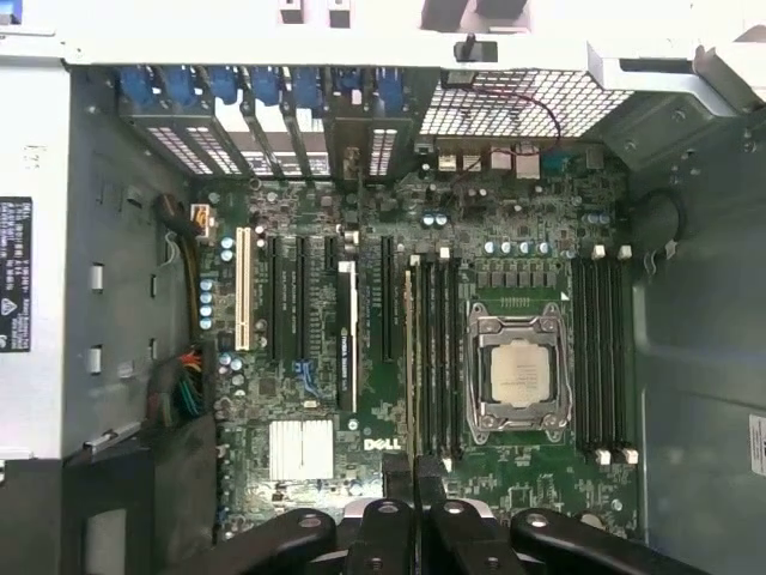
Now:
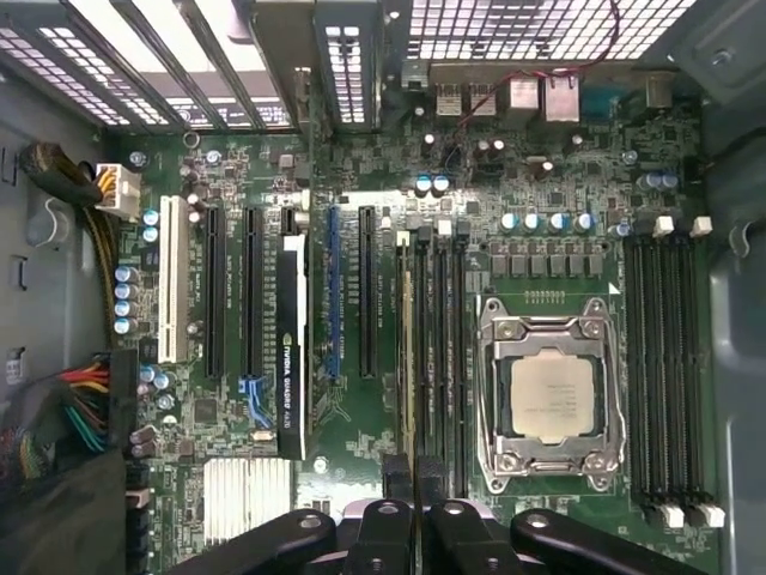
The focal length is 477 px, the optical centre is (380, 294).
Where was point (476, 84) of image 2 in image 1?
[467, 148]
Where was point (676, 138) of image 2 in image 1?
[610, 187]
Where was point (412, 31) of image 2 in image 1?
[426, 119]
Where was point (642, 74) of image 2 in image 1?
[583, 145]
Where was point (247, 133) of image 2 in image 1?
[296, 179]
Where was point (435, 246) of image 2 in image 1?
[436, 265]
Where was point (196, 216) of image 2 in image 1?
[262, 242]
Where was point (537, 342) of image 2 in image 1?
[510, 334]
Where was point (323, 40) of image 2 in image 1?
[372, 135]
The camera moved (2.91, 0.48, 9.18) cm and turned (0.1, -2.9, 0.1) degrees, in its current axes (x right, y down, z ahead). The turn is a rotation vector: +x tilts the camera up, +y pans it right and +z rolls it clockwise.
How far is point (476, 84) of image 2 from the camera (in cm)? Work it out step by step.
In image 1: (467, 148)
Lens distortion: small
Corrected for the turn = (467, 148) rotated by (-0.1, 2.9, -0.1) degrees = (492, 147)
Disparity in y = 147 - 84 = 63 px
Pixels from centre = 147 - 294 = -147 px
Depth = (focal length · move down - pixels from centre · move ahead) / disparity = (477 · 0.48 - (-147) · 9.18) / 63 = (228.96 - (-1349.46)) / 63 = 1578.42 / 63 = 25.1 cm
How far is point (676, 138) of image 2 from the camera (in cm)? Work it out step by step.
In image 1: (610, 187)
Lens distortion: small
Corrected for the turn = (610, 187) rotated by (-0.1, 2.9, -0.1) degrees = (640, 185)
Disparity in y = 185 - 138 = 47 px
Pixels from centre = 185 - 294 = -109 px
Depth = (focal length · move down - pixels from centre · move ahead) / disparity = (477 · 0.48 - (-109) · 9.18) / 47 = (228.96 - (-1000.62)) / 47 = 1229.58 / 47 = 26.2 cm
